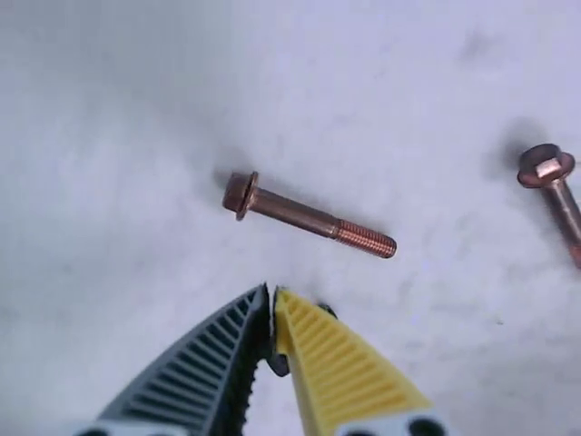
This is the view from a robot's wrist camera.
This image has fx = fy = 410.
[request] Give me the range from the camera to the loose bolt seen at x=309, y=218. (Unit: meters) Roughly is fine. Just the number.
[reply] 0.17
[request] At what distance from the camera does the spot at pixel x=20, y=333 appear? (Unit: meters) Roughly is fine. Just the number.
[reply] 0.18
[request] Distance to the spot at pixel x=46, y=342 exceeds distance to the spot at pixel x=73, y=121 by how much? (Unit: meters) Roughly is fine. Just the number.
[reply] 0.03
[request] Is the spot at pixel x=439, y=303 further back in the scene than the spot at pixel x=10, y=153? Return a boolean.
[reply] True
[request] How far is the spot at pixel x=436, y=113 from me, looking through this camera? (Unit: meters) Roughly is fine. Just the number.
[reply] 0.17
